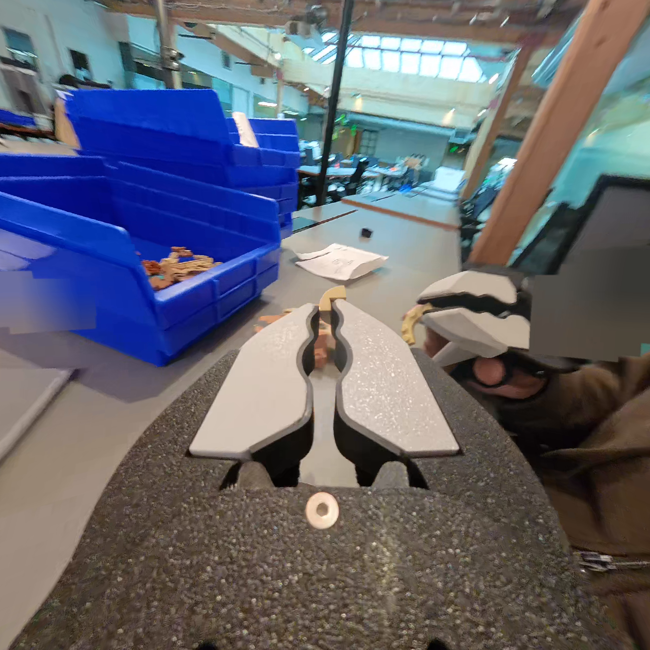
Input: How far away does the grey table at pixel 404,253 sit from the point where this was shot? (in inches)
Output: 38.9 in
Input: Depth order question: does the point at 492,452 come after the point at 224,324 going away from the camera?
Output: no
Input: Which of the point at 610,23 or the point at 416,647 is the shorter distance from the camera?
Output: the point at 416,647
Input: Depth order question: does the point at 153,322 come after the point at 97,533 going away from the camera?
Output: yes
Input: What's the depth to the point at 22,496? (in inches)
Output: 6.1 in
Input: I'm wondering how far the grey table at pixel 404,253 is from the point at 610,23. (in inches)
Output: 46.9 in
